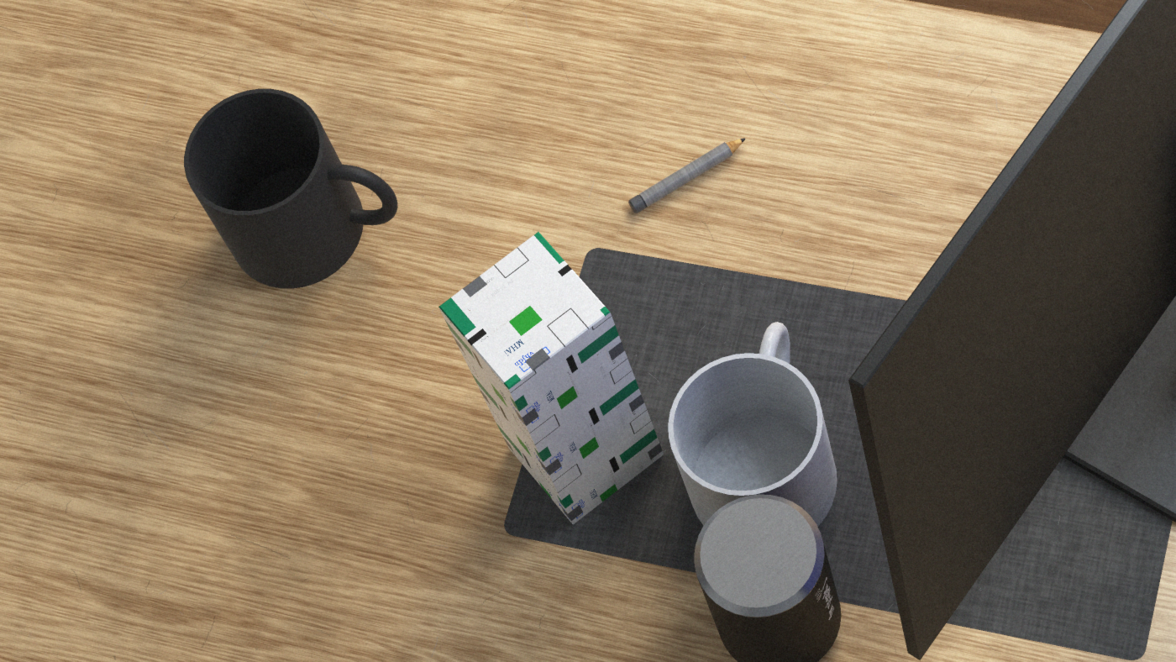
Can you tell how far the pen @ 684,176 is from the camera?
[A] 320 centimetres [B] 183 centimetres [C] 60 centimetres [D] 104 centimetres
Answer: B
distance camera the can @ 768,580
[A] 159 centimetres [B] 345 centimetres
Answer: A
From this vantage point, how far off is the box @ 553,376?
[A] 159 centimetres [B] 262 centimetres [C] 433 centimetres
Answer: A
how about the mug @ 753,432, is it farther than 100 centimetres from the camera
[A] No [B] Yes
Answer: B
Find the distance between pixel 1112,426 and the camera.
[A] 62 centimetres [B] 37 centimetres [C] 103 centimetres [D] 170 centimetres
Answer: D
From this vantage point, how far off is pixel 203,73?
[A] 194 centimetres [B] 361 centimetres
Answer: A
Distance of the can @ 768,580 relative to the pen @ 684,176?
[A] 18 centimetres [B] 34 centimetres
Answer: B
